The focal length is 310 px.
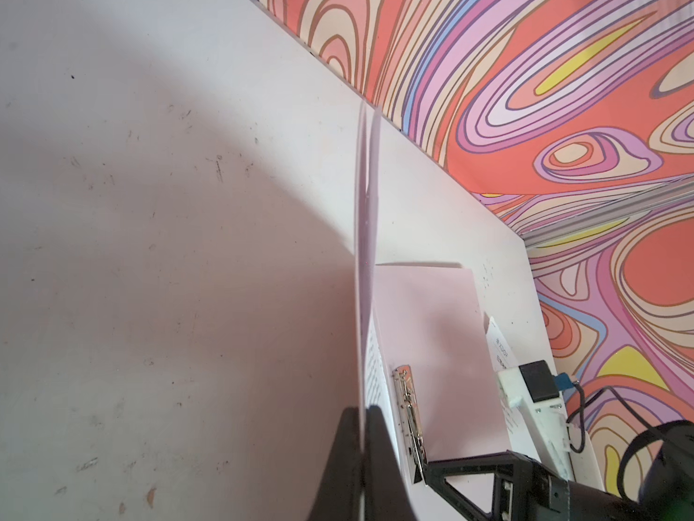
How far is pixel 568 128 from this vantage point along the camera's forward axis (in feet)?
1.808

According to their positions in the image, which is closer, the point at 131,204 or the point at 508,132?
the point at 131,204

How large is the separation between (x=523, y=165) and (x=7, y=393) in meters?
0.746

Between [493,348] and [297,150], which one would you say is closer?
[297,150]

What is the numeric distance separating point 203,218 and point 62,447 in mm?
138

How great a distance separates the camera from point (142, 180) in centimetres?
20.9

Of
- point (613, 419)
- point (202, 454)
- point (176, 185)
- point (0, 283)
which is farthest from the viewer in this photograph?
point (613, 419)

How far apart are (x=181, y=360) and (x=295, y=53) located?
32.9cm

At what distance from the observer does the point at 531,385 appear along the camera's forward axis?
282mm

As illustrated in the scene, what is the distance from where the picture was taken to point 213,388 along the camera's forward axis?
20.5 cm

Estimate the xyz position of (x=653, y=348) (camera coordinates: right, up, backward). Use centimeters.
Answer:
(64.8, -17.2, -65.0)

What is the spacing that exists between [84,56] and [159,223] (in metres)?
0.111

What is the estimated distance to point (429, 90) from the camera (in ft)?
1.562

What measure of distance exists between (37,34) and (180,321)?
18.2 centimetres

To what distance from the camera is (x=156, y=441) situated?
17.8 centimetres

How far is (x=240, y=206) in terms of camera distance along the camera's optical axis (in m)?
0.254

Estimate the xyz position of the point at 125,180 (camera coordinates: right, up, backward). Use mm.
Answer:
(-141, 48, -202)

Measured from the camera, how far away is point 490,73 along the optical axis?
17.91 inches

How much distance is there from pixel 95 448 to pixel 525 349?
660mm

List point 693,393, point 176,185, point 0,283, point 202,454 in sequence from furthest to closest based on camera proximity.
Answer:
point 693,393 → point 176,185 → point 202,454 → point 0,283

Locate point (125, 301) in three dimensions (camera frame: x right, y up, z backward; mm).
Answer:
(-128, -22, -185)

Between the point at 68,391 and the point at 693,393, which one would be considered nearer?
the point at 68,391

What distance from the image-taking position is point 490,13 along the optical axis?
38.4 centimetres
